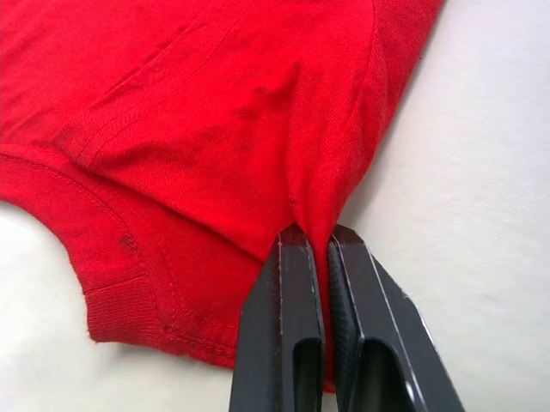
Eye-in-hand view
Measure how far the point at (470,132) and the point at (149,133) are from each other. I need it in millimetres. Number only.
108
what depth is the point at (234,278) at
I need it in millimetres. Number only.
95
Looking at this photo, is the point at (470,132) or the point at (481,342) farther from where the picture was taken?
point at (470,132)
The point at (245,142) is how far from the camera? I need it in millimetres. Number only.
115
How much distance separates the camera from the point at (149,133)? I need it in millimetres. Number only.
119
Say the depth of the point at (89,359). I need it in millimetres. Number only.
101
Camera-to-point at (516,57) range? I need it in millimetres. Number only.
119
Please determine how far apart the point at (245,142) and the point at (481,342) are. I need it in millimetres. Number only.
88
